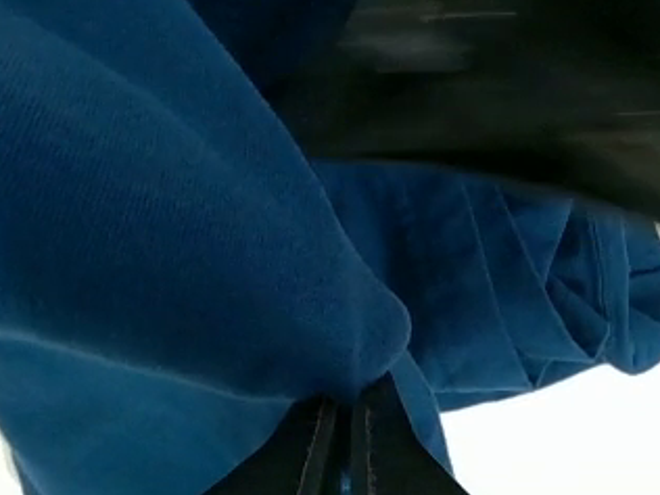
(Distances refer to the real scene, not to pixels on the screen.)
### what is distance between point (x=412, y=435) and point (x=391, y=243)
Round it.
My estimate is 7 in.

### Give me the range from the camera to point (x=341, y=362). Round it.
The depth is 5 in.

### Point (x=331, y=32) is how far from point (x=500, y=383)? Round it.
My estimate is 5 in.

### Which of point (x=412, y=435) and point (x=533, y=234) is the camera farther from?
The more distant is point (x=533, y=234).

